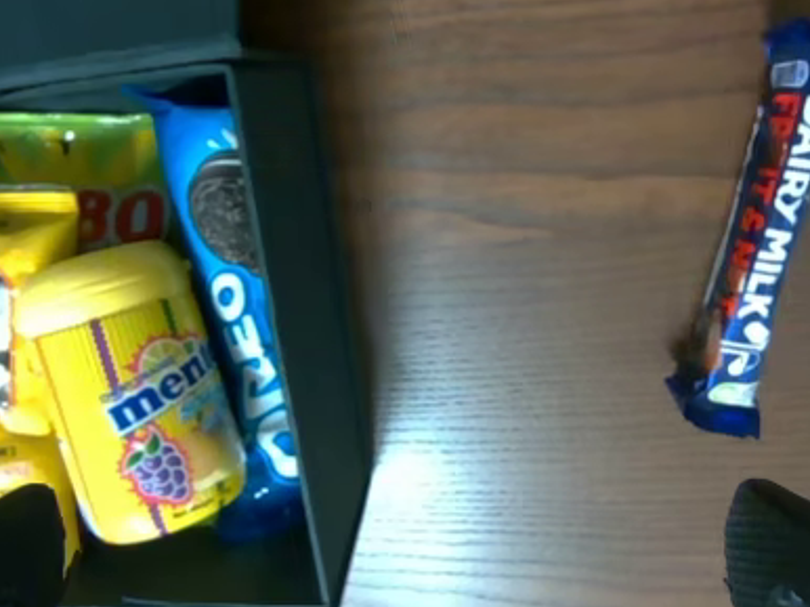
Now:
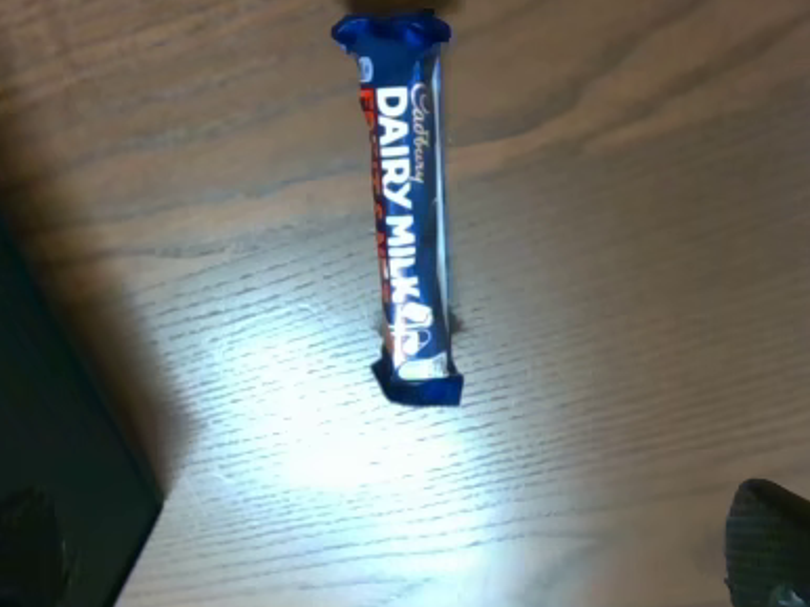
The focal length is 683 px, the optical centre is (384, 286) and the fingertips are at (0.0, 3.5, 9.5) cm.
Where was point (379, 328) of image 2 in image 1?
[681, 343]
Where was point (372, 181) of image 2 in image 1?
[752, 189]
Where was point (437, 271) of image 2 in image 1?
[779, 296]
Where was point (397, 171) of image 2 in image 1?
[797, 184]
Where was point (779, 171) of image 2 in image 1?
out of view
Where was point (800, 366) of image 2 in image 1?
out of view
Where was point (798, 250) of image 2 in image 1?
out of view
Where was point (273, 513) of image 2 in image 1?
[482, 512]
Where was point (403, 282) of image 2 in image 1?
[757, 299]
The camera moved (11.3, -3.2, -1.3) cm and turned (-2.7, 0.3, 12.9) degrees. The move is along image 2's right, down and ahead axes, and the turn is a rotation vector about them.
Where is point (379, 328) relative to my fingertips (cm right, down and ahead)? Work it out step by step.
In image 1: (681, 343)
Lens distortion: small
Without the rotation = (681, 343) rotated by (2.7, -0.3, -12.9) degrees = (678, 244)
Shift in x = 678 - 379 = 299 px
Pixels from centre = 678 - 384 = 294 px
Depth = (focal length · move right - pixels from centre · move ahead) / shift = (683 · 11.3 - 294 · (-1.3)) / 299 = (7717.9 - (-382.2)) / 299 = 8100.1 / 299 = 27.1 cm
Right of the camera = (x - centre x) · depth / focal length = (379 - 384) · 27.1 / 683 = -0.2 cm
Down from the camera = (y - centre y) · depth / focal length = (328 - 286) · 27.1 / 683 = 1.7 cm
From the fingertips = (right, down, depth) - fingertips = (-0.2, 1.7, 27.1) - (0.0, 3.5, 9.5) = (-0.2, -1.8, 17.6) cm
Between the fingers? no
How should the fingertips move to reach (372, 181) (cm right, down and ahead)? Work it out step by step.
In image 1: (752, 189)
Lens distortion: small
Without the rotation = (752, 189) rotated by (2.7, -0.3, -12.9) degrees = (717, 76)
Shift in x = 717 - 372 = 345 px
Pixels from centre = 717 - 384 = 333 px
Depth = (focal length · move right - pixels from centre · move ahead) / shift = (683 · 11.3 - 333 · (-1.3)) / 345 = (7717.9 - (-432.9)) / 345 = 8150.8 / 345 = 23.6 cm
Right of the camera = (x - centre x) · depth / focal length = (372 - 384) · 23.6 / 683 = -0.4 cm
Down from the camera = (y - centre y) · depth / focal length = (181 - 286) · 23.6 / 683 = -3.6 cm
From the fingertips = (right, down, depth) - fingertips = (-0.4, -3.6, 23.6) - (0.0, 3.5, 9.5) = (-0.4, -7.1, 14.1) cm
Between the fingers? no
